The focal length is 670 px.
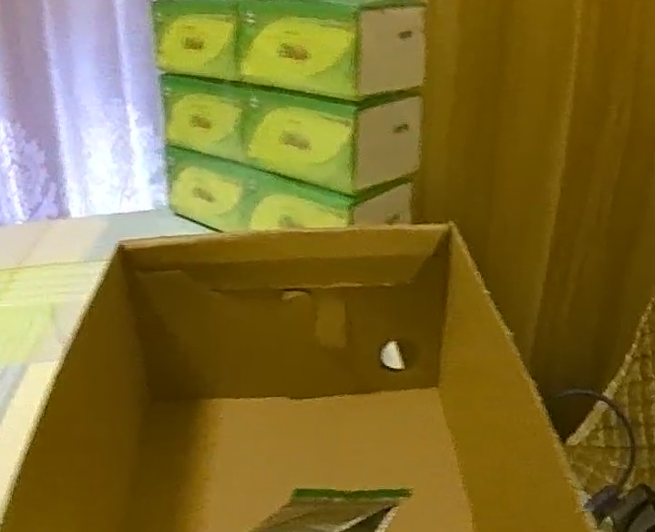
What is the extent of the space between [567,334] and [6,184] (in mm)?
1273

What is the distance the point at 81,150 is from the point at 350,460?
1.323 m

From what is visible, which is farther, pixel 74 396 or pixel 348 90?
pixel 348 90

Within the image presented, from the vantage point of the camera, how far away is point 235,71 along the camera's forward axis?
1.958 ft

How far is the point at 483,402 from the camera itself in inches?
14.10

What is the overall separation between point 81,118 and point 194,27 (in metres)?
1.001

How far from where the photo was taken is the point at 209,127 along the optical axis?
650 mm

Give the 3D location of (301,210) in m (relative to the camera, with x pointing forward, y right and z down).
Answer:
(0.603, -0.023, -0.049)

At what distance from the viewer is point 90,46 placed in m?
1.424

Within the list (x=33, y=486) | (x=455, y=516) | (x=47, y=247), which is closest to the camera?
(x=33, y=486)

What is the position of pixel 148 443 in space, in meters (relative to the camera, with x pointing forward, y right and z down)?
(0.428, -0.117, 0.114)

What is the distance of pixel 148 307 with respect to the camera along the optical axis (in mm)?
429

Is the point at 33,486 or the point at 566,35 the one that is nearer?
the point at 33,486

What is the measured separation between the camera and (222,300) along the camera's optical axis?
431 millimetres

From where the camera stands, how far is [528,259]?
0.846m

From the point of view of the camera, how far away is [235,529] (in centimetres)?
37.2

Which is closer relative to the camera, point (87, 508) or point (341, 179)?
point (87, 508)

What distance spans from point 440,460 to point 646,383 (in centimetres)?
50.2

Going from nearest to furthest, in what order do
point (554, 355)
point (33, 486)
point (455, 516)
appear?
point (33, 486)
point (455, 516)
point (554, 355)

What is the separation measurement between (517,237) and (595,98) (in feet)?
0.654

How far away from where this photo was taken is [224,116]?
63.0 centimetres

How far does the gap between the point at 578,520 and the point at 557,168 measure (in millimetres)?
640

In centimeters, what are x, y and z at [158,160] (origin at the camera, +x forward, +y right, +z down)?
(155.7, -38.8, -25.3)
